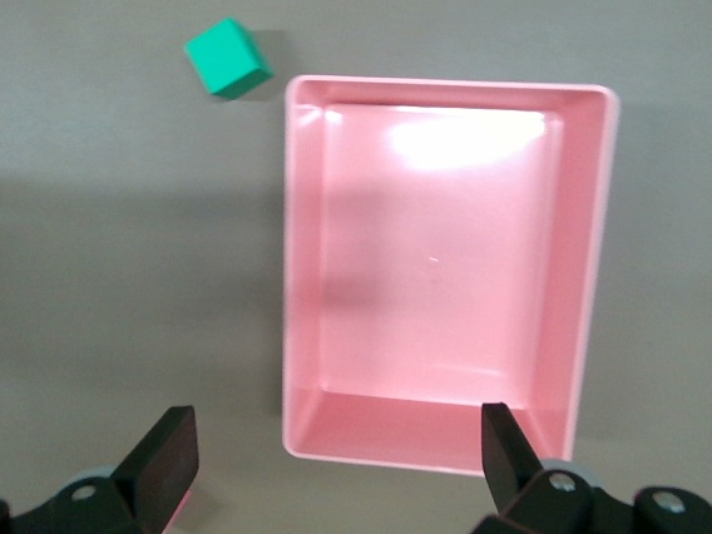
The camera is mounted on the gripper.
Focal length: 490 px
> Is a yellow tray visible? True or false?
False.
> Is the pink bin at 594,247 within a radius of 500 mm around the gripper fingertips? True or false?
True.
